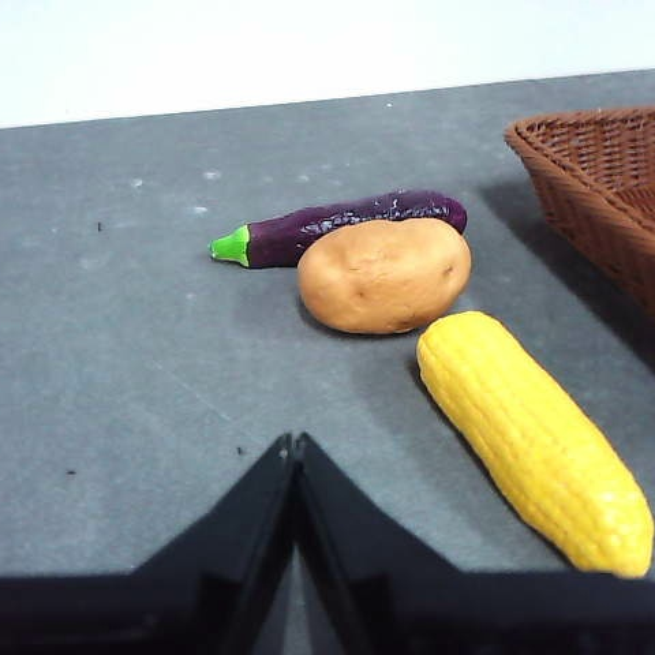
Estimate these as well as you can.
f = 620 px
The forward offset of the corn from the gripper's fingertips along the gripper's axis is 0.088 meters.
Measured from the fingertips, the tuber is 0.192 meters away.
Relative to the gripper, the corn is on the right.
